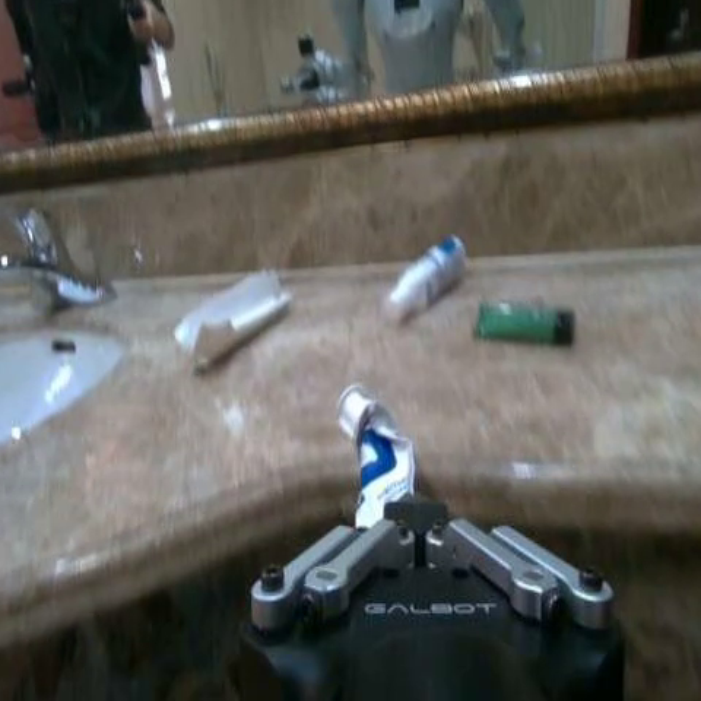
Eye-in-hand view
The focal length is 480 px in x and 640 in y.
In real life, the small green tube is about 94 mm long.
Comparing the small green tube with the white bottle, the nearer to the camera is the small green tube.
